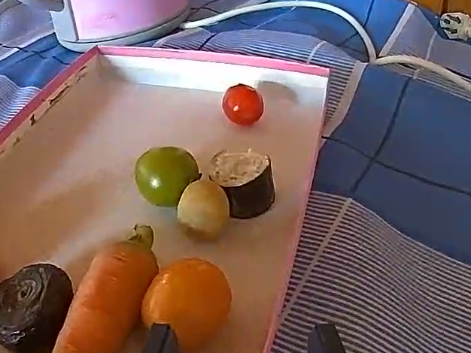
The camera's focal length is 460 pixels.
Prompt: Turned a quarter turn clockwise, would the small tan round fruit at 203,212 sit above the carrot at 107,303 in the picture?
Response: No

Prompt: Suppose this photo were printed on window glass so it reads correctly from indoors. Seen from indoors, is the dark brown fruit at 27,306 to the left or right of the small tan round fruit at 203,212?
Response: Left

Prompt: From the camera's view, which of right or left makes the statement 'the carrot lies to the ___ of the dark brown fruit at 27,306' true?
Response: Right

